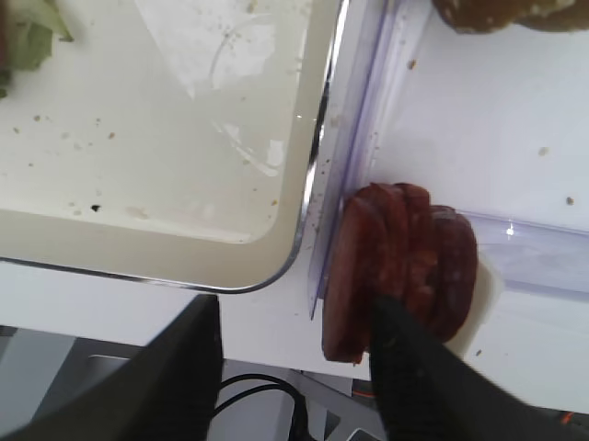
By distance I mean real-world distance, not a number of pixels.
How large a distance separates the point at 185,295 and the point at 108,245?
46 millimetres

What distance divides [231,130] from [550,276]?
16.1cm

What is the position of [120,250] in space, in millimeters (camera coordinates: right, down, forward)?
(-77, 19, 195)

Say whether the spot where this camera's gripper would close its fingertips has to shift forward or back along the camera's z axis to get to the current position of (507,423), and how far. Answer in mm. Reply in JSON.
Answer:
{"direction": "back", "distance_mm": 51}

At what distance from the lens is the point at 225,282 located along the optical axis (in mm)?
190

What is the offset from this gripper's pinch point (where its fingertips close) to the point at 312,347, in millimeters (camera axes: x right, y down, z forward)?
(8, 41, 116)

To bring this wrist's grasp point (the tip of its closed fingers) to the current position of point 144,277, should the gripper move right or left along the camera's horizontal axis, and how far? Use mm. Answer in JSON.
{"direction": "left", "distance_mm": 63}

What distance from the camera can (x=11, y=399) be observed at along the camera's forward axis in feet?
1.37

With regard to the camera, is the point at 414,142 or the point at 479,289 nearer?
the point at 479,289

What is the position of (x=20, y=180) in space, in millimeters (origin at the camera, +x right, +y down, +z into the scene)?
(-119, -11, 196)

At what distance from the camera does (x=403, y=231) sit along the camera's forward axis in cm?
14.4

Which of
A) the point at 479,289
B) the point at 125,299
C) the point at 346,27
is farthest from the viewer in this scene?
the point at 125,299

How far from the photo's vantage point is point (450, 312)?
145 millimetres

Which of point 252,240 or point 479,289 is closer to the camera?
point 479,289

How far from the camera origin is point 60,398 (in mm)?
379

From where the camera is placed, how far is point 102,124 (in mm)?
184

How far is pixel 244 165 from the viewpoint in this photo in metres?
0.19

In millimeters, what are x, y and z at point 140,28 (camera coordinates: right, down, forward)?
(-58, -66, 169)

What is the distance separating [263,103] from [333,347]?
116mm

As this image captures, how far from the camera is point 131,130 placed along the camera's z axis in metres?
0.18

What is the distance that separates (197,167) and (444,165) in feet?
0.34

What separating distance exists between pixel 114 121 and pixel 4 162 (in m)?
0.05

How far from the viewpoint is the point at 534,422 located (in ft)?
0.23

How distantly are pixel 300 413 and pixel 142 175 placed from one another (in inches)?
12.78

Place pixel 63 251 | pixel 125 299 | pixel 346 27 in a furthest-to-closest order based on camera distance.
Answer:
pixel 125 299, pixel 63 251, pixel 346 27

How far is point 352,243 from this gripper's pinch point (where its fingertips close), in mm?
35
